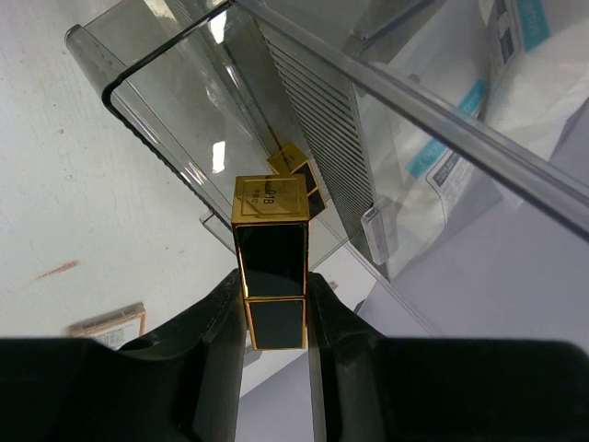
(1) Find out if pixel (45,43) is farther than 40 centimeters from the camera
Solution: No
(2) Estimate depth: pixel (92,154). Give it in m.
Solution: The camera is 0.241 meters from pixel (92,154).
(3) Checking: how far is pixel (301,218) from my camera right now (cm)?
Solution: Close to 11.2 centimeters.
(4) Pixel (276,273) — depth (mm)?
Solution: I'd say 125 millimeters.
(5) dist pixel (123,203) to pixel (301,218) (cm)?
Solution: About 22.1 centimeters.
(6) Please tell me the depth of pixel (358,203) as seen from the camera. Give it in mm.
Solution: The camera is 203 millimeters from pixel (358,203).
